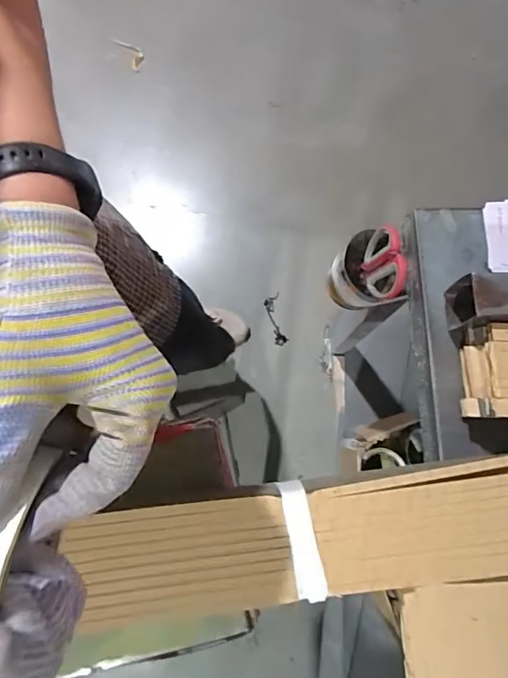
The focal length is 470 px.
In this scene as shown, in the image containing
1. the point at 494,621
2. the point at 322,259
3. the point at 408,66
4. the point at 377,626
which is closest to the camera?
the point at 494,621

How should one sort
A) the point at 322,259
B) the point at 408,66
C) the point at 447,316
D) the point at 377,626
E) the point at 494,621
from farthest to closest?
the point at 408,66 > the point at 322,259 > the point at 377,626 > the point at 447,316 > the point at 494,621

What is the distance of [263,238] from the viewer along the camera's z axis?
4.523 ft

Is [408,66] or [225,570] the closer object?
[225,570]

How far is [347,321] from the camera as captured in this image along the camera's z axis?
51.43 inches

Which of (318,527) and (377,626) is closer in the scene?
(318,527)

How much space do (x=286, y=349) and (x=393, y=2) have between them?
3.905 feet

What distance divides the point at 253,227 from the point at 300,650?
1093mm

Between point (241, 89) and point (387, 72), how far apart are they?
48.1 cm

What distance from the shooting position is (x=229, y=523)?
1.247ft

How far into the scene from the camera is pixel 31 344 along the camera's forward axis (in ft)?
0.607

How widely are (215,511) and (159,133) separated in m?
1.380

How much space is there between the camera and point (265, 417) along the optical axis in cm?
126.5

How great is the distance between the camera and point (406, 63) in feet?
4.777

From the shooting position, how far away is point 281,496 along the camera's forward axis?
38.5 cm

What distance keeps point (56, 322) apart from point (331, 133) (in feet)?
4.593

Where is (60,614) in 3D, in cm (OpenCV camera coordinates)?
(-8.2, 11.8, 21.6)

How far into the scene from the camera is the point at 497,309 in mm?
390

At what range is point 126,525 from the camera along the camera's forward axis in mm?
381

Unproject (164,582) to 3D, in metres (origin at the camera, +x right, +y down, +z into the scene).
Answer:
(-0.067, 0.184, 0.376)

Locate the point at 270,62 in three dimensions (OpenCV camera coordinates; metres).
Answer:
(0.056, -0.914, 1.508)

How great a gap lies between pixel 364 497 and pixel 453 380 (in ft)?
0.510

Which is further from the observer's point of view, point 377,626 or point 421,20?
point 421,20
